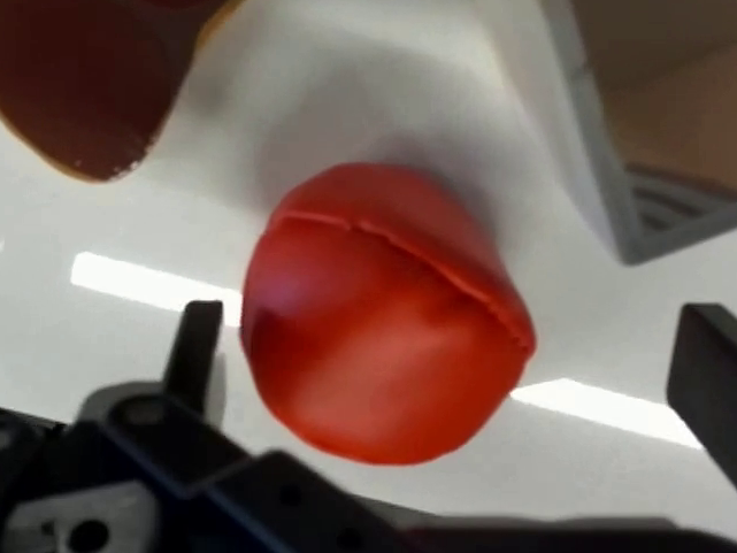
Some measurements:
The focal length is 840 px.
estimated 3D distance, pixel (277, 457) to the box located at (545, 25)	6.6 centimeters
